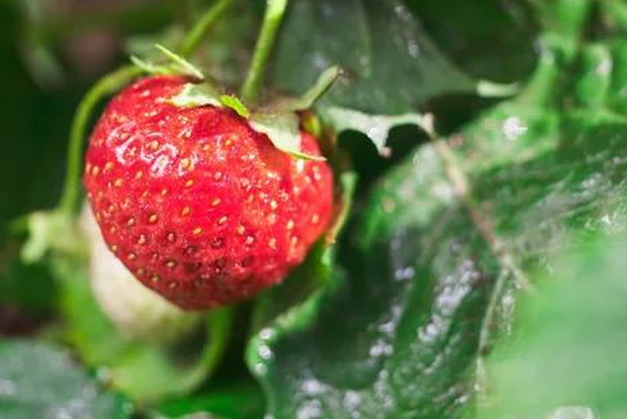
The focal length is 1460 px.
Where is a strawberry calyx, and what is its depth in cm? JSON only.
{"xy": [259, 115], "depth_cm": 17.4}
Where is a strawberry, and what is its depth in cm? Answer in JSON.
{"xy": [201, 195], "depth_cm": 16.8}
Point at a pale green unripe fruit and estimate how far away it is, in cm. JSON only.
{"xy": [132, 296], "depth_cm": 20.3}
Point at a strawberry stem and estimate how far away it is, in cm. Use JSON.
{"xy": [270, 25], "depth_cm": 17.8}
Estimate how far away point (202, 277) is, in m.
0.174
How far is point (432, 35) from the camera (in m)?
0.200
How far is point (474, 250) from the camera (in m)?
0.188
